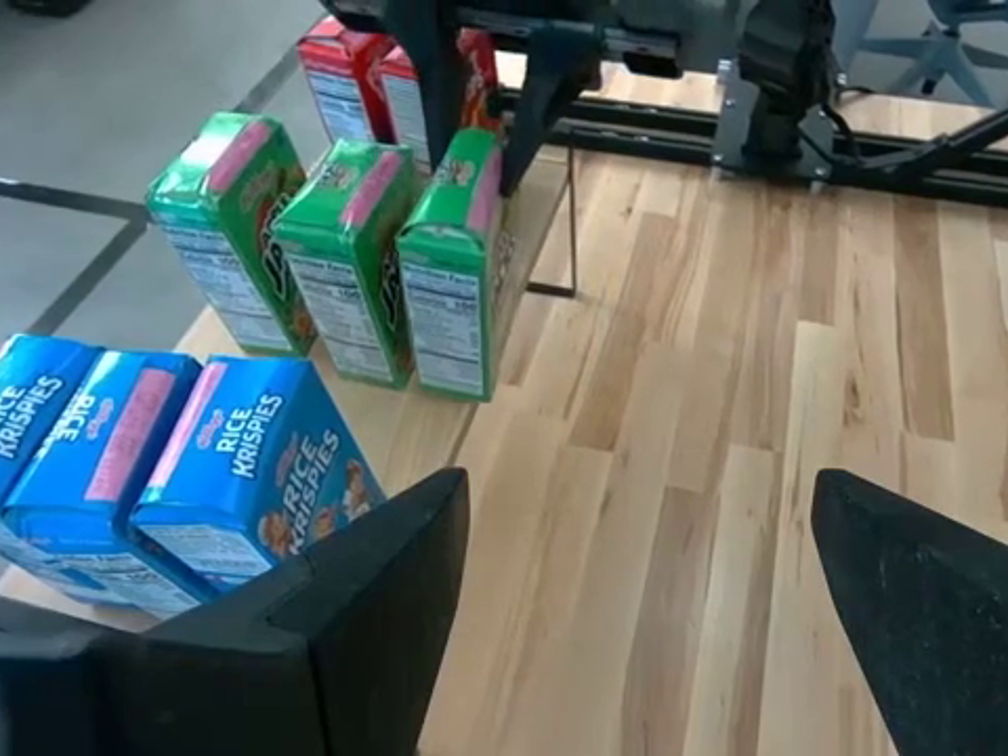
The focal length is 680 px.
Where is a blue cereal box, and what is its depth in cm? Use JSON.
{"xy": [263, 484], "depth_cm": 23.8}
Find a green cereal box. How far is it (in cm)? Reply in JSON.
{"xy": [217, 198], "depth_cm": 32.5}
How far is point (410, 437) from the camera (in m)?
0.38
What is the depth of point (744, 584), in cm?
48.3
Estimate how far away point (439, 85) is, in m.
0.32
